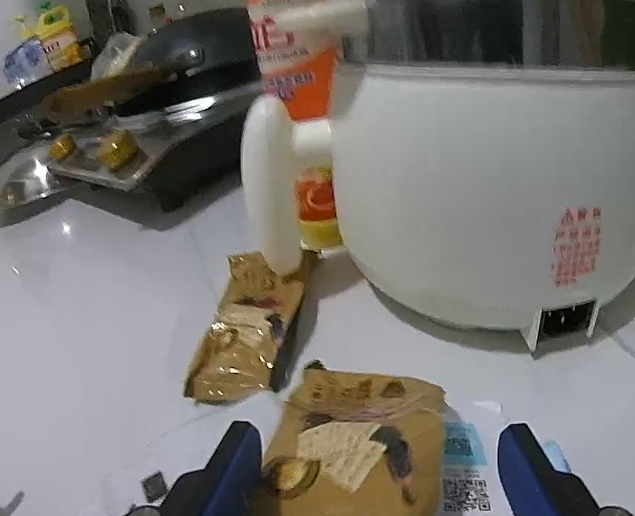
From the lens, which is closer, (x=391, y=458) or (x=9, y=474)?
(x=391, y=458)

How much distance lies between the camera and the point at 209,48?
1.669ft

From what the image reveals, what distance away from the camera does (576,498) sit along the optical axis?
0.226ft

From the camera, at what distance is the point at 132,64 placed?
0.564 metres

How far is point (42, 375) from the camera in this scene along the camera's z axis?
0.269 meters

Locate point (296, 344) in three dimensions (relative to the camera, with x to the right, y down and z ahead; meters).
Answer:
(-0.012, 0.047, 0.244)

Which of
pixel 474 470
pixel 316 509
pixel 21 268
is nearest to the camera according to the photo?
pixel 316 509

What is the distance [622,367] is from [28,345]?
1.333 ft

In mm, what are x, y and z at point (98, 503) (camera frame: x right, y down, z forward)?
(-102, 104, 161)

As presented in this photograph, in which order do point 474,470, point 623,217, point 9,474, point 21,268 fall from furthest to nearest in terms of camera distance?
point 21,268
point 9,474
point 623,217
point 474,470

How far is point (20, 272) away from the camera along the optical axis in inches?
16.84

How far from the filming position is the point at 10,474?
199 millimetres

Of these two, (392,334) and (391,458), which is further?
(392,334)

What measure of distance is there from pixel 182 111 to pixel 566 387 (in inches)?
17.30

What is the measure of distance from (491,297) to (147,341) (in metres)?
0.211

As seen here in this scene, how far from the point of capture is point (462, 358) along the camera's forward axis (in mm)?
211

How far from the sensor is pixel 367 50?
0.170 m

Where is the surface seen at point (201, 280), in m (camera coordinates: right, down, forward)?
(-0.085, 0.015, 0.321)

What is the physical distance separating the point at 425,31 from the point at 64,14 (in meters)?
1.161

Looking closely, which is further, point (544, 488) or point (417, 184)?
point (417, 184)

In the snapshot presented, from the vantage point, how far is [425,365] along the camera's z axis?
21.2 cm

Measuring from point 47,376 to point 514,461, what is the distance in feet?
0.976

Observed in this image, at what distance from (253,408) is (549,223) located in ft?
0.482
